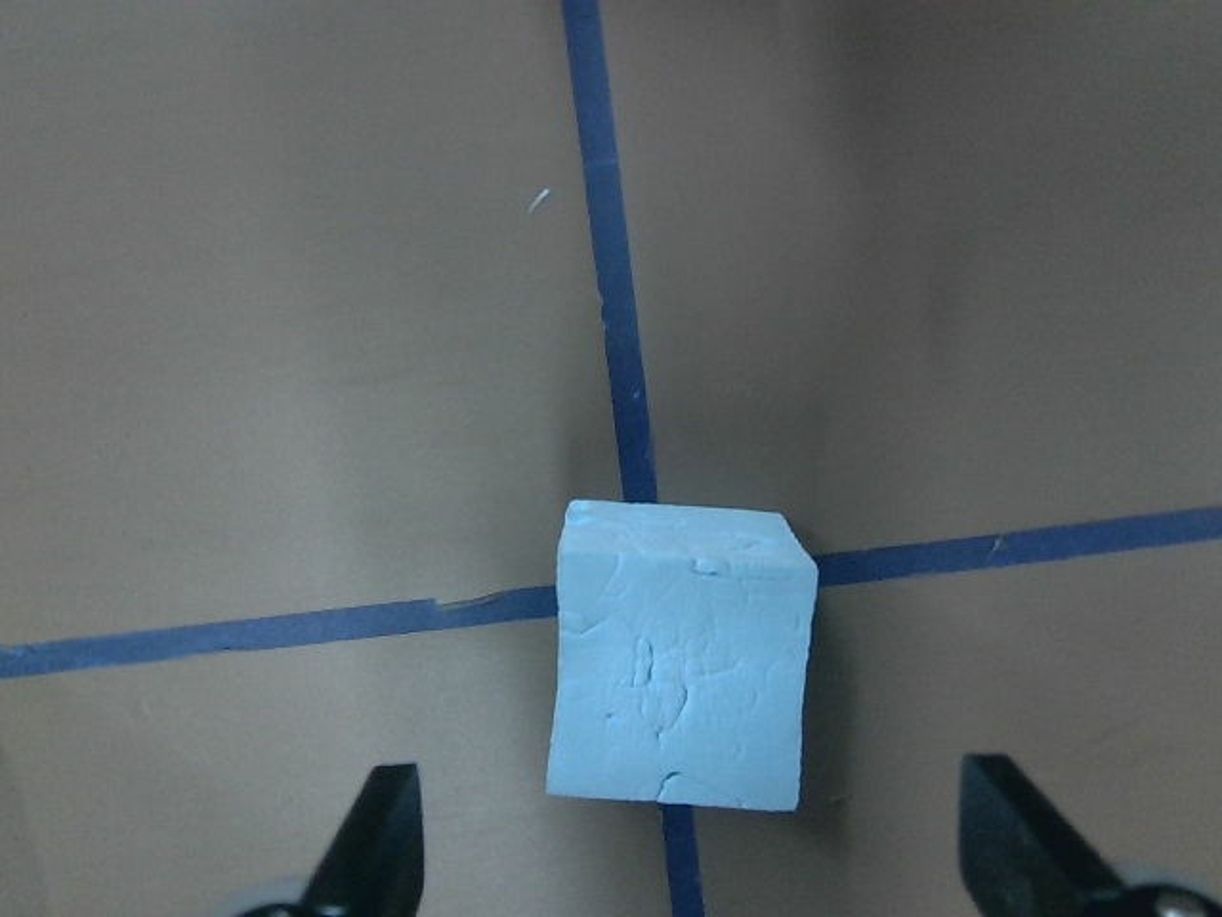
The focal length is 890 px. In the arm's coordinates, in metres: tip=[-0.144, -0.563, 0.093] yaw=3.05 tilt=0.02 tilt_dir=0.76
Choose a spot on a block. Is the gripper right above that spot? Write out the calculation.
Block: at (684, 600)
Going straight down, the gripper lands at: (674, 692)
Offset right in the picture ≈ 0.002 m
Offset up in the picture ≈ 0.021 m
Picture right, in the arm's axes = (cos(yaw), sin(yaw)) = (cos(3.05), sin(3.05)) = (-0.996, 0.091)
Picture up, in the arm's axes = (-sin(yaw), cos(yaw)) = (-0.091, -0.996)
Move = offset right × picture right + offset up × picture up = 0.002 × (-0.996, 0.091) + 0.021 × (-0.091, -0.996) = (-0.004, -0.021) m
New position = tip + move = (-0.144, -0.563) + (-0.004, -0.021) = (-0.148, -0.584) m
Length of the move = √((-0.004)² + (-0.021)²) = 0.021 m
Lined up (within 0.02 m)? 0.021 ≥ 0.02, so no
